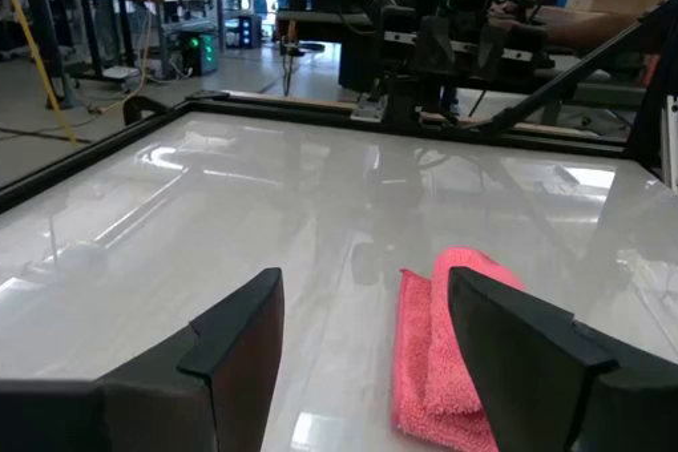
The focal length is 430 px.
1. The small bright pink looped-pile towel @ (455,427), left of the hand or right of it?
Right.
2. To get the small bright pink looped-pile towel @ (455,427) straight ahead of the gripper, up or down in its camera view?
Down.
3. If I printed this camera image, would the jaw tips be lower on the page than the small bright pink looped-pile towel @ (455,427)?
No.
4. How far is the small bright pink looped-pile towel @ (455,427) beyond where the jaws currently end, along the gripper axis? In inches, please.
3.3 in.
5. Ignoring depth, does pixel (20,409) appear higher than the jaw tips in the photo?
No.
